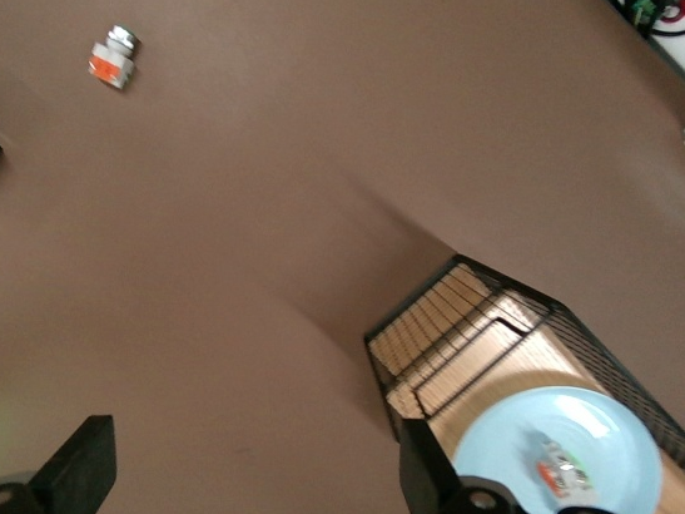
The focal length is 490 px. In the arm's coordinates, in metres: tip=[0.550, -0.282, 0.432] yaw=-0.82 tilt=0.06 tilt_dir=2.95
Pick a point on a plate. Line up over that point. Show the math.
Plate: at (594, 428)
Where the gripper would land: (296, 268)
Offset right in the picture ≈ 0.278 m
Offset up in the picture ≈ -0.130 m
Picture right, in the arm's axes = (cos(yaw), sin(yaw)) = (cos(-0.82), sin(-0.82)) = (0.682, -0.731)
Picture up, in the arm's axes = (-sin(yaw), cos(yaw)) = (0.731, 0.682)
Move = offset right × picture right + offset up × picture up = 0.278 × (0.682, -0.731) + (-0.130) × (0.731, 0.682) = (0.095, -0.292) m
Goal = tip + move = (0.550, -0.282) + (0.095, -0.292) = (0.645, -0.574) m
Length of the move = √(0.095² + (-0.292)²) = 0.307 m
Lined up already (within 0.02 m)? 0.307 ≥ 0.02, so no
